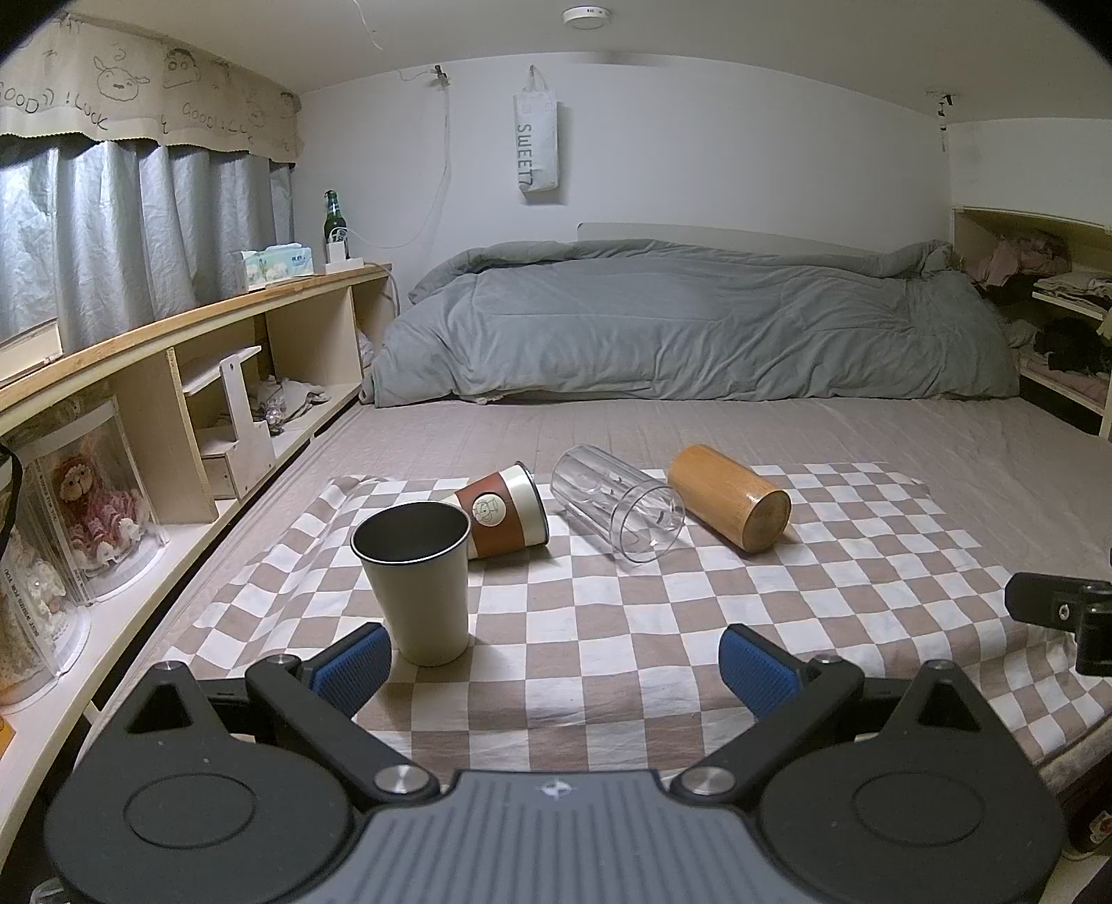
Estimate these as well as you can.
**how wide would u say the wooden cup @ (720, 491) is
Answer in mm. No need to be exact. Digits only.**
69

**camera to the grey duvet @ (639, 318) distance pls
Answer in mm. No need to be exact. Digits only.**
1168

